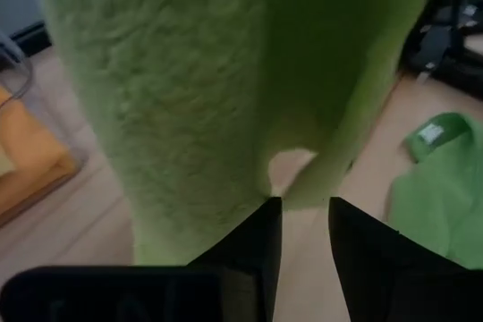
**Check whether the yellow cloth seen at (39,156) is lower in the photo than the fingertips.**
no

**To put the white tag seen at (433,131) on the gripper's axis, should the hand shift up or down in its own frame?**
down

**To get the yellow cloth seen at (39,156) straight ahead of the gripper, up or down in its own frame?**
down

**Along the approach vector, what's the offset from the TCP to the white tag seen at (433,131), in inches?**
9.2in

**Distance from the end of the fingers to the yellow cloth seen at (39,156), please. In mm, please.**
262mm

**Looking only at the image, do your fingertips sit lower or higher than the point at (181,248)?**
higher

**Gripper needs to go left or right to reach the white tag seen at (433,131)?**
right

